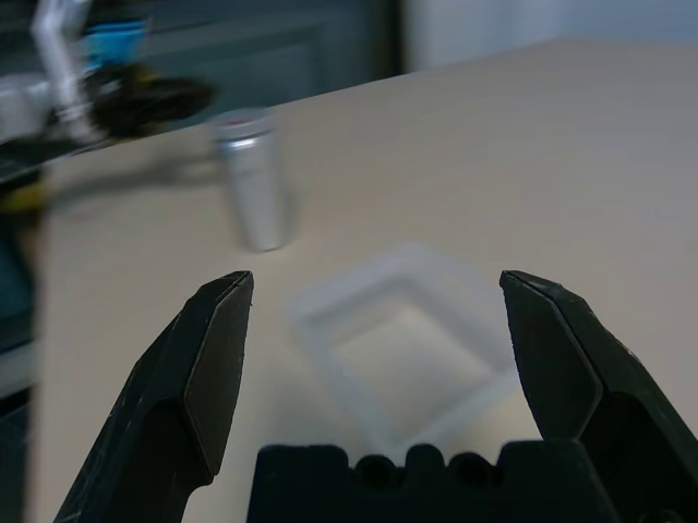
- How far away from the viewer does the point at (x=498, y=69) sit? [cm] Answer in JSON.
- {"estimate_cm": 95.3}
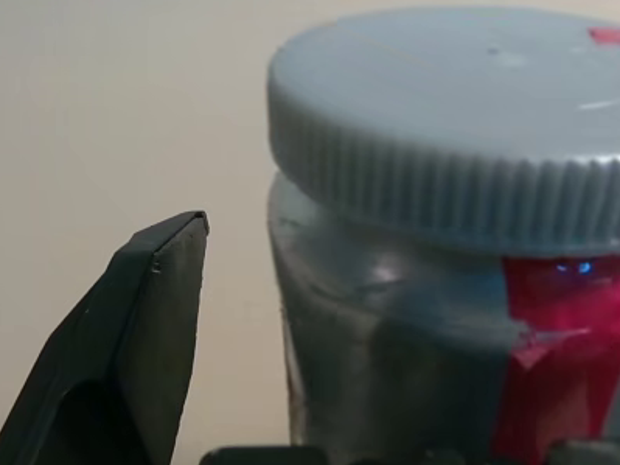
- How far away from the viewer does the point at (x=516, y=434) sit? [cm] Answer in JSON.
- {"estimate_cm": 7.4}
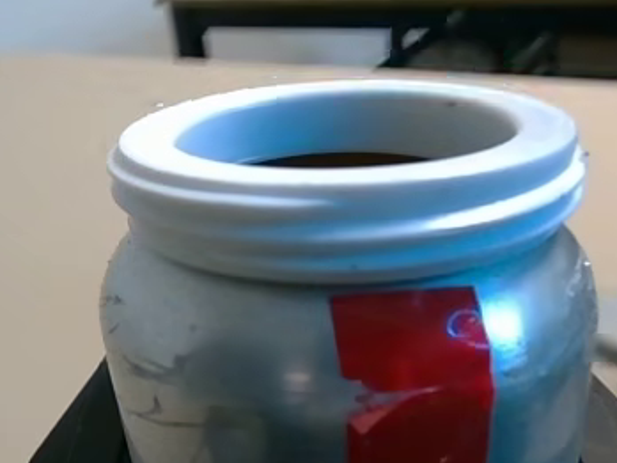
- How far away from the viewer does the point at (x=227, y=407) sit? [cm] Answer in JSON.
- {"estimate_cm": 6.5}
